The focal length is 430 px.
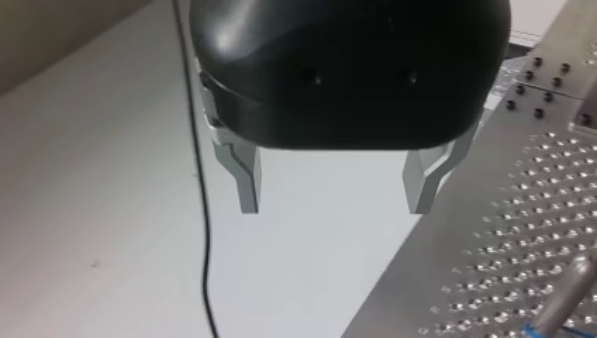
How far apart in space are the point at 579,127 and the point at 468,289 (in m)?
0.223

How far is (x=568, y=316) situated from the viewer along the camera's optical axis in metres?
0.208

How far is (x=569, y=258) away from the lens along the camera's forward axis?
0.346 m

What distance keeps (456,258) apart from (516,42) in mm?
374

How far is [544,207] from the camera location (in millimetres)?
380

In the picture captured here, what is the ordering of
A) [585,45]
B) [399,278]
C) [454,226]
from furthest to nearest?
[585,45] > [454,226] > [399,278]

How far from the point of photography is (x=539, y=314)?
0.223 meters

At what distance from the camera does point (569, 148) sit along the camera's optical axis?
1.380ft

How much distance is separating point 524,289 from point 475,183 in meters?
0.110

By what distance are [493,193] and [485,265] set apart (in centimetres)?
7.8

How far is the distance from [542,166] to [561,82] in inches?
5.32

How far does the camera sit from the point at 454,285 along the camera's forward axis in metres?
0.345

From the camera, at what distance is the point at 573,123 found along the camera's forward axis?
0.436 metres

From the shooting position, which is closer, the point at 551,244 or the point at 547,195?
the point at 551,244

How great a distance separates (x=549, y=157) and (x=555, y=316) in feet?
0.838

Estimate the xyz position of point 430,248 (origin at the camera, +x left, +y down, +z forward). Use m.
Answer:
(-0.109, 0.057, 0.369)

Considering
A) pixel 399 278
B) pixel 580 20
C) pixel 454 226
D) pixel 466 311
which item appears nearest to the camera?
pixel 466 311

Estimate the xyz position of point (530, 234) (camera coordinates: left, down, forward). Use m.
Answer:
(-0.192, 0.044, 0.365)

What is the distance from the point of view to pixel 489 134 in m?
0.448

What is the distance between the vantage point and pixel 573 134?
17.00 inches

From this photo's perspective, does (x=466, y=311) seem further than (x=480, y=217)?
No

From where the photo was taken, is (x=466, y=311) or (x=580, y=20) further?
(x=580, y=20)

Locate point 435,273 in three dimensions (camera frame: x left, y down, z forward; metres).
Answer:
(-0.109, 0.075, 0.353)
